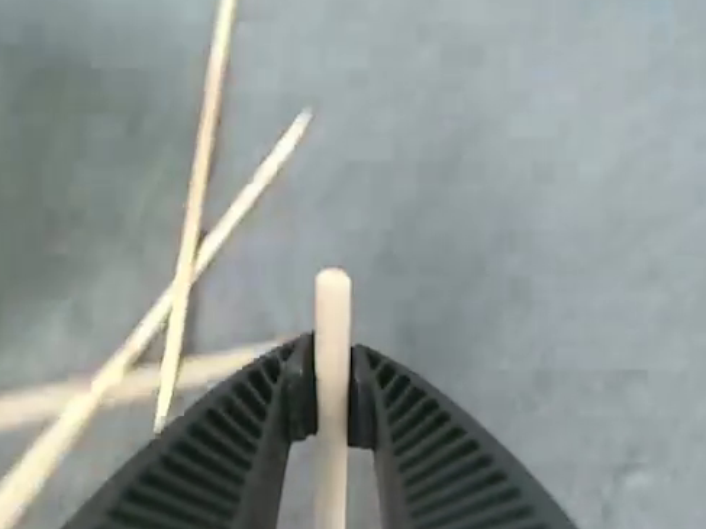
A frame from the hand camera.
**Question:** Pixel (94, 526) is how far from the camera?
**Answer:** 8.2 cm

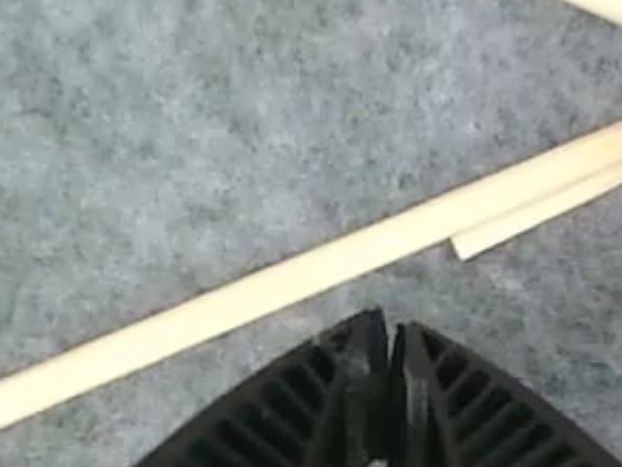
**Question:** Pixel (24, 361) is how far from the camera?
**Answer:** 13.8 cm

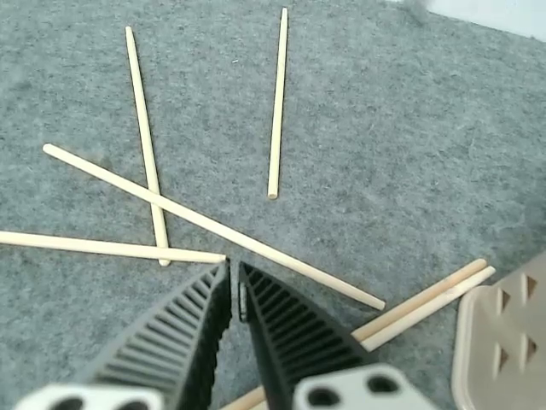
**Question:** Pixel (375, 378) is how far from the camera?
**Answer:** 7.5 cm

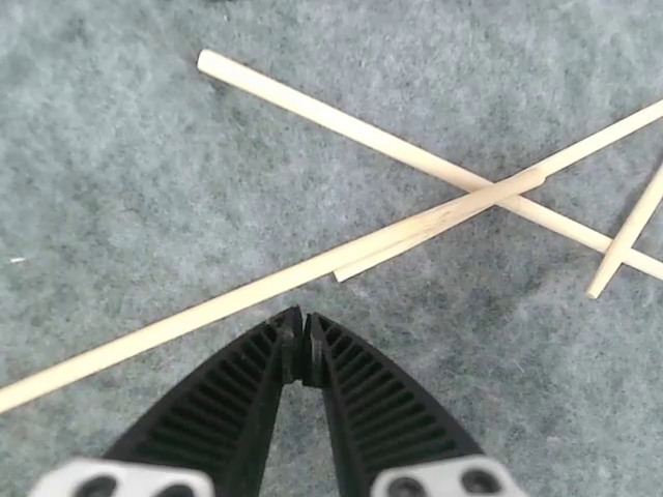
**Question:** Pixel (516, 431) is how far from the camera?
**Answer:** 16.3 cm

